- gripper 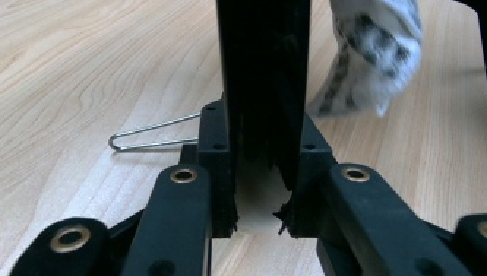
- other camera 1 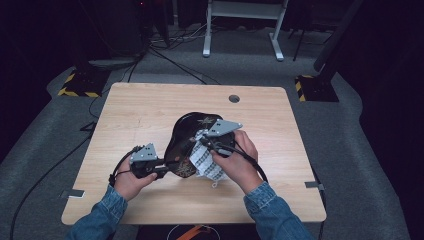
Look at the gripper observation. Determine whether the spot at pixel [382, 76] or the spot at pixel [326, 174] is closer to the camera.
the spot at pixel [326, 174]

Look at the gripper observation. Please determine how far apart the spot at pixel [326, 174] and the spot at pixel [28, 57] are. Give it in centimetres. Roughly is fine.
25 cm

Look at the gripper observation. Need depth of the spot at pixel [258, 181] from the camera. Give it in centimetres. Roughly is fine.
9 cm

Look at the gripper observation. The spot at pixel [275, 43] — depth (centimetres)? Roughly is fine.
6 cm

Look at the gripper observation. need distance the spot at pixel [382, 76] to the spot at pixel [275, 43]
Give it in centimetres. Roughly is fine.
8 cm

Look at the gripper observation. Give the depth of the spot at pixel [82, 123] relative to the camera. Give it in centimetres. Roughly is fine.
20 cm

